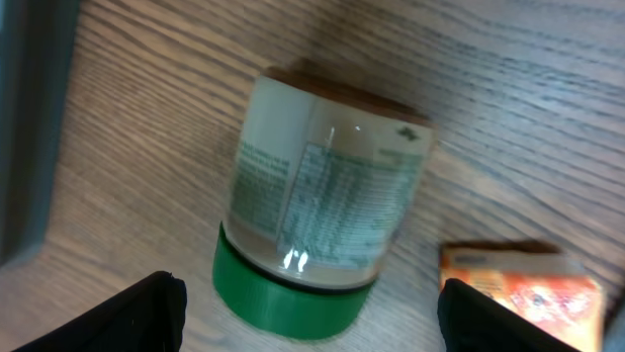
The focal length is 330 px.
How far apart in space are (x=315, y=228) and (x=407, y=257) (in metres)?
0.083

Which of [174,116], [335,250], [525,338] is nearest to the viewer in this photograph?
[525,338]

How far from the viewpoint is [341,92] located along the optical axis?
0.150 metres

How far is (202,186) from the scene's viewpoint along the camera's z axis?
182 millimetres

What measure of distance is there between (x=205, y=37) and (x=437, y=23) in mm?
107

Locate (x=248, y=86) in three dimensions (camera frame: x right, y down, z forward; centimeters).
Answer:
(-3.2, -4.4, 16.1)

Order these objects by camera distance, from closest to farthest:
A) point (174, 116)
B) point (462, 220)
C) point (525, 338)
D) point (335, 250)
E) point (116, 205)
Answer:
point (525, 338), point (335, 250), point (462, 220), point (174, 116), point (116, 205)

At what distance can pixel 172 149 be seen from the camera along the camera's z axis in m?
0.181

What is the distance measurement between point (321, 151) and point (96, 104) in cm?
16.1

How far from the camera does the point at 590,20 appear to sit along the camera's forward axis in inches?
4.83

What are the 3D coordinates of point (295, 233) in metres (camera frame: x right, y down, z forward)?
(-0.005, 0.017, 0.099)

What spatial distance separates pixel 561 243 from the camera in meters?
0.143

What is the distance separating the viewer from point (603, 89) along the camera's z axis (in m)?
0.127

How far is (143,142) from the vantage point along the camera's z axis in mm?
184

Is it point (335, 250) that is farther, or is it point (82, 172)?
point (82, 172)

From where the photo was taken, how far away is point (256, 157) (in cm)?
9.9

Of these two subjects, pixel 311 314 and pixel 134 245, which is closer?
pixel 311 314

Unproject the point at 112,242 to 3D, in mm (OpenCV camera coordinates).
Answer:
(-128, 43, 209)

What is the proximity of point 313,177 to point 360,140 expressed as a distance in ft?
0.055

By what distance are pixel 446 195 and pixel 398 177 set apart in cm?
6.5

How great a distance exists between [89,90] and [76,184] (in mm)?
62

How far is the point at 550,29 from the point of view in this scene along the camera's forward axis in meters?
0.126

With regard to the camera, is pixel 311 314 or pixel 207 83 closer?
pixel 311 314
